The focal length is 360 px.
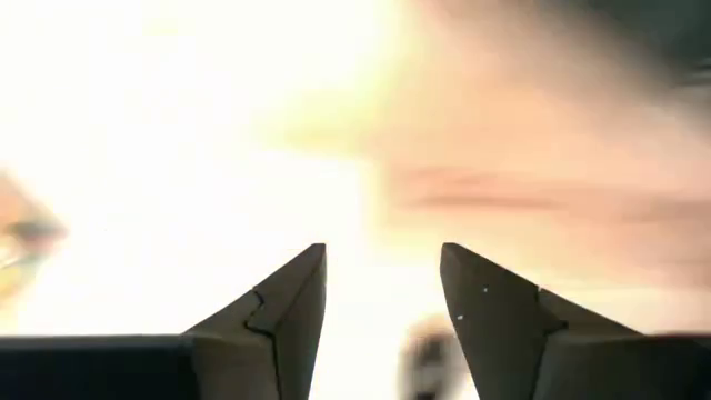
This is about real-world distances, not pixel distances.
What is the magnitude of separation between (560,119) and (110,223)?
0.794 feet

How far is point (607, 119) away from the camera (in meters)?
0.156

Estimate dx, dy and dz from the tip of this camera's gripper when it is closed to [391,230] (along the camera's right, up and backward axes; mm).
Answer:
(9, 2, -77)

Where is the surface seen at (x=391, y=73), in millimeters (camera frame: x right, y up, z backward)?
(17, 55, -160)

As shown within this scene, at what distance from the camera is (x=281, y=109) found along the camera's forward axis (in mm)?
172

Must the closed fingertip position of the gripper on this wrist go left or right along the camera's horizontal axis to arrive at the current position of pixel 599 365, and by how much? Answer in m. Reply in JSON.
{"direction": "right", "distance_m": 0.022}

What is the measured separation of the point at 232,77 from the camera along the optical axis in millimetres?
169

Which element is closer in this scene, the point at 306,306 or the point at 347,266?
the point at 306,306

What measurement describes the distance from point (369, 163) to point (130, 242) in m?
0.148

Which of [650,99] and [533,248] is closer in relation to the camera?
[650,99]

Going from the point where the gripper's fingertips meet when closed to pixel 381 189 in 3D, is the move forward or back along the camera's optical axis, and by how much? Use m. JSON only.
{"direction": "forward", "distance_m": 0.070}

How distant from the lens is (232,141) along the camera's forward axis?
0.591ft

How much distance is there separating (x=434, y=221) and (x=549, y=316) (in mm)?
119

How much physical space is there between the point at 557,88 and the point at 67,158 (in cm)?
24.9

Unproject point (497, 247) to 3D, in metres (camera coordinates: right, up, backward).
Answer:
(0.073, -0.025, -0.183)

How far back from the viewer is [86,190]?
0.201 meters

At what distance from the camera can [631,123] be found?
155mm

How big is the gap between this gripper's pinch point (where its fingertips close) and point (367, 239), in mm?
81

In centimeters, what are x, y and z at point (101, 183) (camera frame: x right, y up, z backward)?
(-14.0, 0.8, -19.8)

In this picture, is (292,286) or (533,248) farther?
(533,248)

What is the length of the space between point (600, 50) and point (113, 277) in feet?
0.924

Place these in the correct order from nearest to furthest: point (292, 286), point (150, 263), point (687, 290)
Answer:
point (292, 286), point (687, 290), point (150, 263)

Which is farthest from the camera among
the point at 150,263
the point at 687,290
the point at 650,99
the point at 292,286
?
the point at 150,263

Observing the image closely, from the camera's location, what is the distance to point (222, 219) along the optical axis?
19.6 cm

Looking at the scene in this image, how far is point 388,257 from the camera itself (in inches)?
7.56

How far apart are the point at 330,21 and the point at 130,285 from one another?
0.193 m

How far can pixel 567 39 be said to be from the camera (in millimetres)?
147
